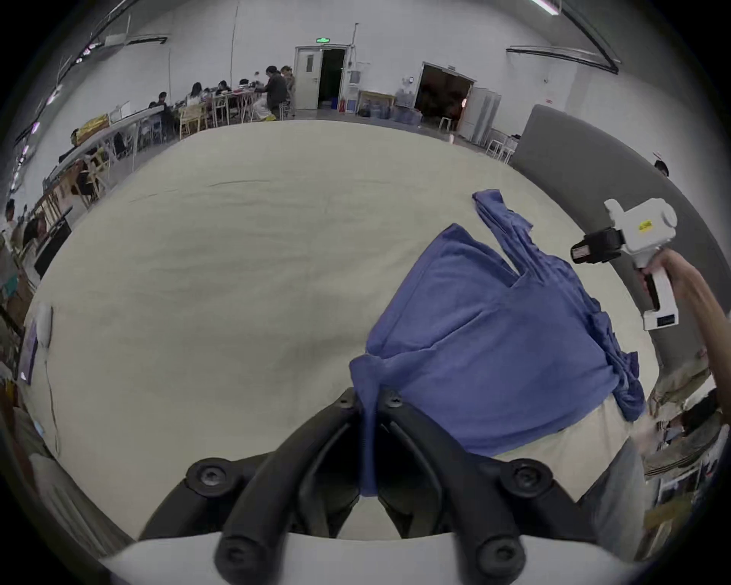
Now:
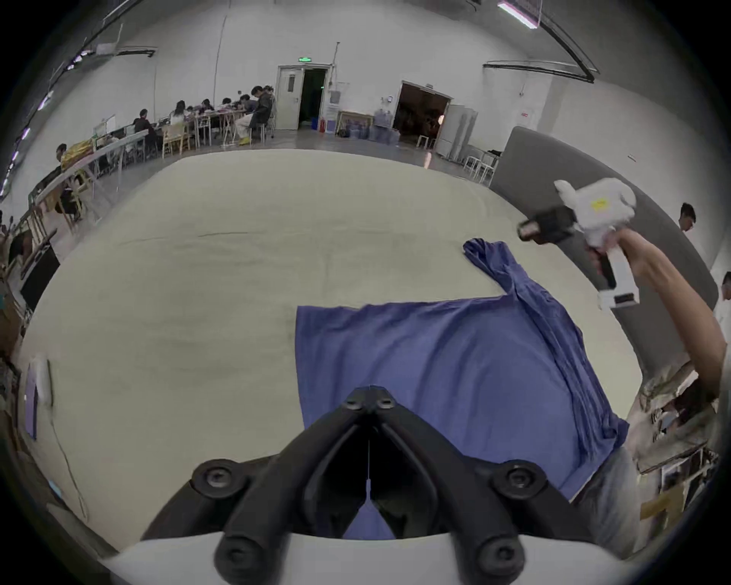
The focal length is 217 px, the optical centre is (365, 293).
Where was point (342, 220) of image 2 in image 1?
[352, 172]
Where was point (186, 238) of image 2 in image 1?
[197, 189]
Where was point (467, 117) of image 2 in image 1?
[490, 100]
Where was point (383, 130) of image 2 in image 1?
[405, 110]
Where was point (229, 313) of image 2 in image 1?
[228, 243]
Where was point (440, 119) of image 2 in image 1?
[463, 102]
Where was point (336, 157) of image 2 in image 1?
[353, 127]
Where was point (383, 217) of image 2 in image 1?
[395, 172]
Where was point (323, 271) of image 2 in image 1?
[327, 210]
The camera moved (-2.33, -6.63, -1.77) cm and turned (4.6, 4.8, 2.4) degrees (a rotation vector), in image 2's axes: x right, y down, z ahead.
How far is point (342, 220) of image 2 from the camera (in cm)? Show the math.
Same point in image 1: (352, 172)
Lens distortion: too large to triangulate
Estimated depth ~ 46.5 cm
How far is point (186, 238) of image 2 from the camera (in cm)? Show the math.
Same point in image 1: (197, 189)
Lens distortion: too large to triangulate
Estimated depth ~ 33.6 cm
